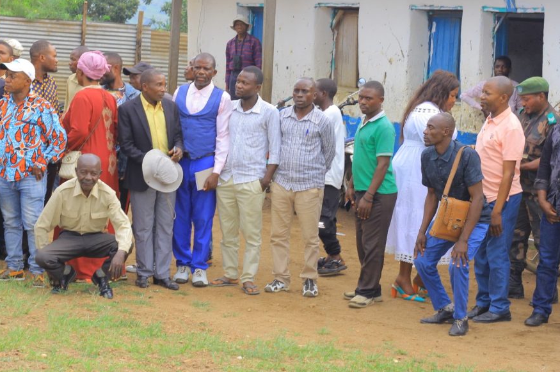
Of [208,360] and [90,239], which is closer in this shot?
[208,360]

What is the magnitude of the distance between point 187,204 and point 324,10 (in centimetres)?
592

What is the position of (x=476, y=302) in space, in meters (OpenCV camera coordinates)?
(1.56, 0.93, 7.15)

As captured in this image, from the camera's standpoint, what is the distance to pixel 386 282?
832 centimetres

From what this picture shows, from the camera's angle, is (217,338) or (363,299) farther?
(363,299)

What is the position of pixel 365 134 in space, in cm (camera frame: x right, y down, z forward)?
(68, -41, 714)

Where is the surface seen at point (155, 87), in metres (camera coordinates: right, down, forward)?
(-0.99, -0.78, 7.10)

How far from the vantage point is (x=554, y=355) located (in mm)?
6131

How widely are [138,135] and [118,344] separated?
6.79 ft

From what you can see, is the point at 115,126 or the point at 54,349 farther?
the point at 115,126

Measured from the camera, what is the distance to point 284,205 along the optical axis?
7.35 m

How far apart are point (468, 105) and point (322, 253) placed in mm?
2600

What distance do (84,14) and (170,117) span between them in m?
15.7

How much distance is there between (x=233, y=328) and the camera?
6317mm

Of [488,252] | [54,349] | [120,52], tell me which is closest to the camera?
[54,349]

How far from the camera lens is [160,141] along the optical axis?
722 cm

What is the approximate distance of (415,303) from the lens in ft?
24.5

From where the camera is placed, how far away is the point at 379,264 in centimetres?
727

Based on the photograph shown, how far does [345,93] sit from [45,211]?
259 inches

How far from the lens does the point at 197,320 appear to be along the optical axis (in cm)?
643

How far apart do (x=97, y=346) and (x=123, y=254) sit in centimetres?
121

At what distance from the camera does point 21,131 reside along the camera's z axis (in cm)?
698

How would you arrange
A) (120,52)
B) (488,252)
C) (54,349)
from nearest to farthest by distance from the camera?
(54,349)
(488,252)
(120,52)
